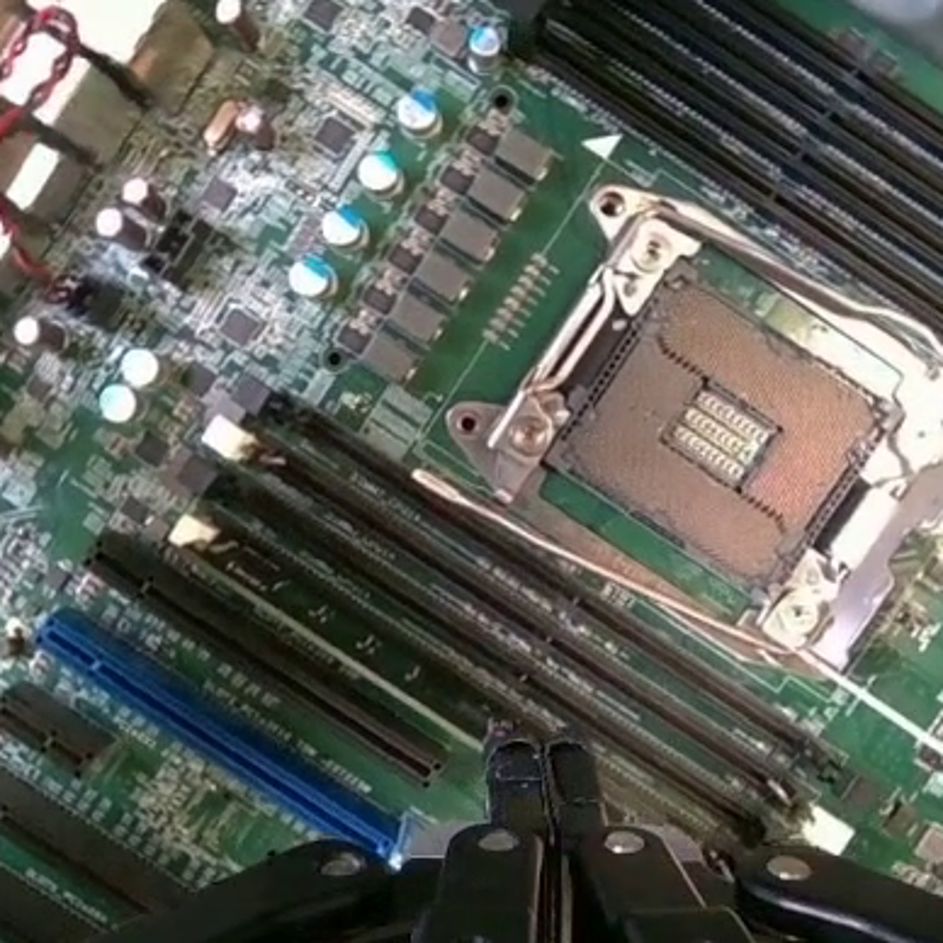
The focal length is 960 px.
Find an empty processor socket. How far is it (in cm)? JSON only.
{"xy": [727, 426], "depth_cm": 20.9}
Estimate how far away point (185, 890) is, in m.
0.217
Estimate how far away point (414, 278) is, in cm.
20.5
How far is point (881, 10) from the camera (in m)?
0.201
